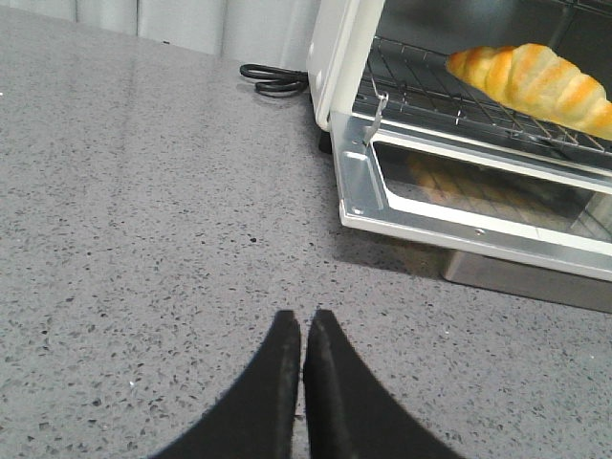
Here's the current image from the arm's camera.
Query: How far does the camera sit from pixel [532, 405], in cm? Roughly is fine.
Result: Around 22 centimetres.
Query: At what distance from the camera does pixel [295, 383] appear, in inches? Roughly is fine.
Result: Around 4 inches.
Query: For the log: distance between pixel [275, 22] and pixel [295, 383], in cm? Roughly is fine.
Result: Around 59 centimetres.
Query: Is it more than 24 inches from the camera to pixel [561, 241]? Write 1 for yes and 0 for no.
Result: 0
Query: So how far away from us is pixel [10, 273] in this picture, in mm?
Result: Around 212 millimetres.
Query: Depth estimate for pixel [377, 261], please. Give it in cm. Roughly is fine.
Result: Around 29 centimetres.
